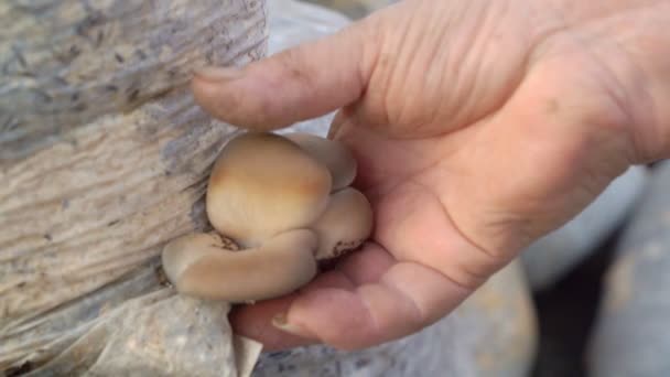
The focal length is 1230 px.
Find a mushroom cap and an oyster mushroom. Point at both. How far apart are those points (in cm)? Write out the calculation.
Mushroom cap: at (241, 267), depth ≈ 40.9 cm
Oyster mushroom: at (272, 218), depth ≈ 42.7 cm
Gap across the image ≈ 1.8 cm
Depth gap = 42.7 − 40.9 = 1.8 cm
Distance = √(gap across the image² + depth gap²) = √(1.8² + 1.8²) = 2.5 cm
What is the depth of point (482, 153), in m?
0.450
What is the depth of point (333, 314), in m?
0.412
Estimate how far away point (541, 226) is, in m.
0.446
